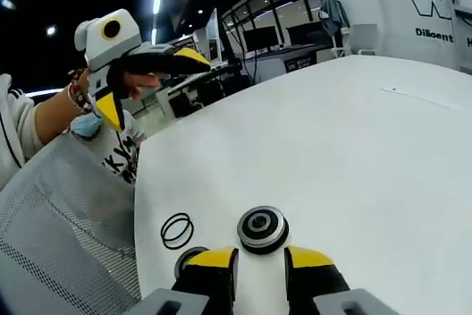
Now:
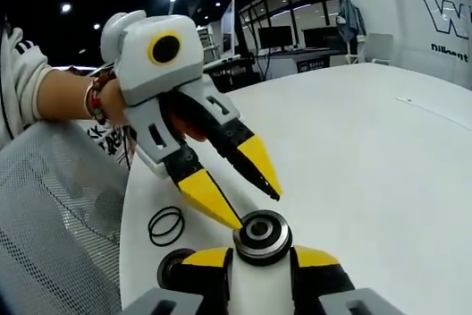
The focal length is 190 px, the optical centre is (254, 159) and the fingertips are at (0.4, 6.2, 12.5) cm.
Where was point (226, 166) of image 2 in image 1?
[224, 170]
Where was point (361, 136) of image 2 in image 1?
[347, 130]
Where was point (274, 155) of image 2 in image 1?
[268, 156]
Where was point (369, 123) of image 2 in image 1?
[355, 117]
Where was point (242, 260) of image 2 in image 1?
[245, 250]
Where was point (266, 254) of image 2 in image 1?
[266, 243]
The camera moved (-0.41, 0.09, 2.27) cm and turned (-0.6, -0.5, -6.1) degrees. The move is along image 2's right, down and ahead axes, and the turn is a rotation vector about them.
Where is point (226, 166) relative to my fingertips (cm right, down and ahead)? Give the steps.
Same point in image 1: (224, 170)
Lens distortion: small
Corrected for the turn = (224, 170) rotated by (0.6, 0.5, 6.1) degrees = (225, 165)
Disparity in x = 225 - 226 = -1 px, too small to triangulate
Estimated depth ≈ 24.7 cm
Right of the camera = (x - centre x) × depth / focal length = (226 - 254) × 24.7 / 190 = -3.6 cm
Down from the camera = (y - centre y) × depth / focal length = (166 - 159) × 24.7 / 190 = 0.9 cm
From the fingertips = (right, down, depth) - fingertips = (-3.6, 0.9, 24.7) - (0.4, 6.2, 12.5) = (-4.0, -5.3, 12.2) cm
Is that point where the fingertips would close? no
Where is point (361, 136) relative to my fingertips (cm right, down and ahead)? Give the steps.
Same point in image 1: (347, 130)
Lens distortion: too large to triangulate
Estimated depth ≈ 23.9 cm
Right of the camera ≈ 15.4 cm
Down from the camera ≈ -3.2 cm
From the fingertips = (right, down, depth) - fingertips = (15.4, -3.2, 23.9) - (0.4, 6.2, 12.5) = (15.0, -9.4, 11.4) cm
Is that point where the fingertips would close? no
